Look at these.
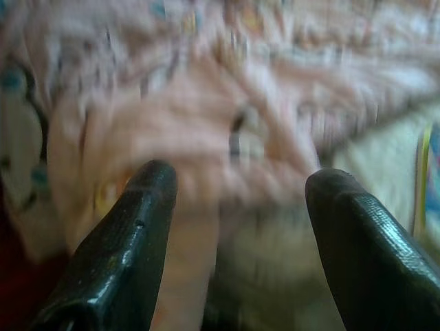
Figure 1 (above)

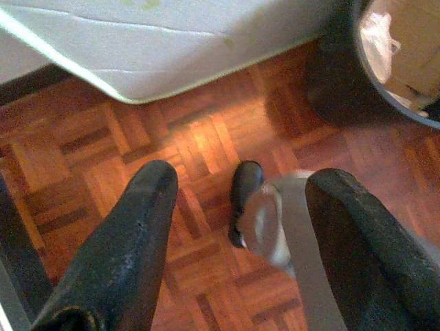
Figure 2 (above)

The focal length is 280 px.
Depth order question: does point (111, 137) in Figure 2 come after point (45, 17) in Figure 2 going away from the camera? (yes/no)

Yes.

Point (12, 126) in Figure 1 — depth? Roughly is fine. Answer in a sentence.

I'd say 36 cm.

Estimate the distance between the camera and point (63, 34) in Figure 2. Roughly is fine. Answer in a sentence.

I'd say 28 cm.

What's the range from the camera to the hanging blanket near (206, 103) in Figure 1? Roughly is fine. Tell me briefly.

Depth: 30 cm.

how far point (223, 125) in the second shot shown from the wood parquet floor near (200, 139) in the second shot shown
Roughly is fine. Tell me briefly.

Just about 6 cm.

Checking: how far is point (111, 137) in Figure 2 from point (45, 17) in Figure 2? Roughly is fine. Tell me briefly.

Approximately 43 cm.

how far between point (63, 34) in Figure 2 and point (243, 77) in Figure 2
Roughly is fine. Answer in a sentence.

They're about 42 cm apart.

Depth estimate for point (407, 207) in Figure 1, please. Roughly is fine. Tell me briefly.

Close to 30 cm.

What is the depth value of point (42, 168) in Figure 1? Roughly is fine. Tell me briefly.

Depth: 35 cm.

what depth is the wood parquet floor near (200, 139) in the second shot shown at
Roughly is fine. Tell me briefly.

65 cm.

